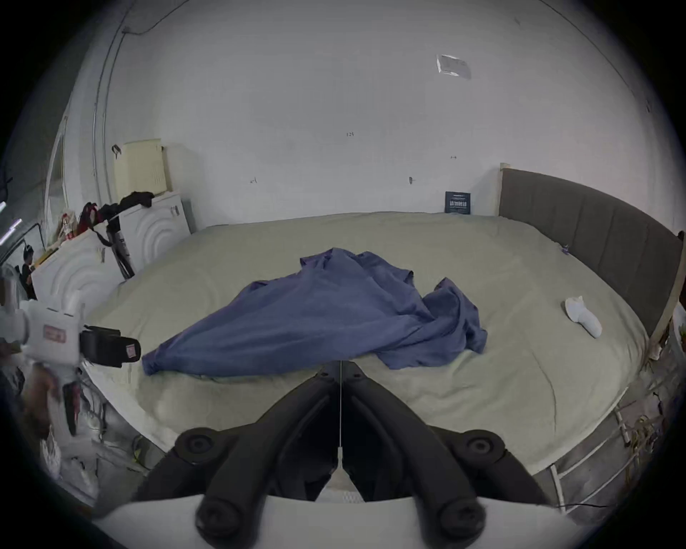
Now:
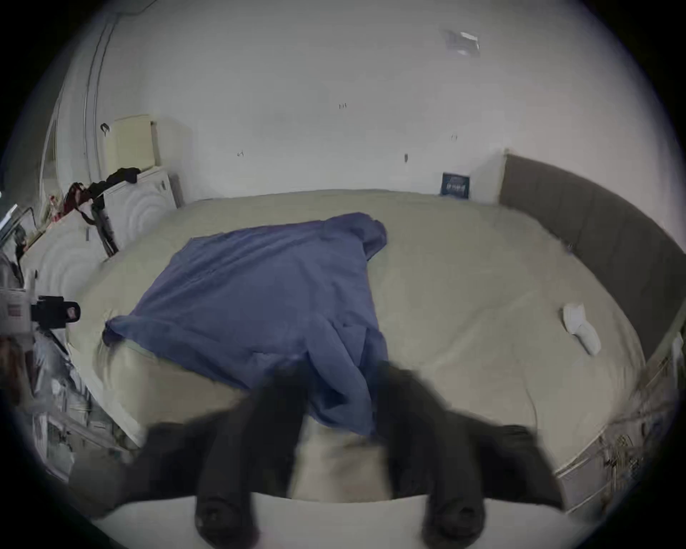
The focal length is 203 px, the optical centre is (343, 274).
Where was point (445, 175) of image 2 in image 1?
[447, 193]
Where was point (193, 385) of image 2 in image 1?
[242, 396]
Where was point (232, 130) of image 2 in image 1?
[244, 158]
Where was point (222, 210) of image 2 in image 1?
[238, 235]
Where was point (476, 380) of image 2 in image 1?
[497, 368]
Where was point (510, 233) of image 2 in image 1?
[512, 243]
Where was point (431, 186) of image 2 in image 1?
[435, 204]
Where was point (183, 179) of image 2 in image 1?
[195, 204]
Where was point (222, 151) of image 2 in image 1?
[234, 178]
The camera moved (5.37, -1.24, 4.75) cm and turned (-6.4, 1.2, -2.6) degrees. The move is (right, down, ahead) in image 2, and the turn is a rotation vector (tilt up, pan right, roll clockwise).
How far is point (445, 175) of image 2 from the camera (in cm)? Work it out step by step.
In image 1: (447, 193)
Lens distortion: too large to triangulate
Depth by eye: about 100.1 cm
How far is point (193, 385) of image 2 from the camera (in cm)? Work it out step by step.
In image 1: (242, 396)
Lens distortion: too large to triangulate
Depth by eye: about 21.1 cm
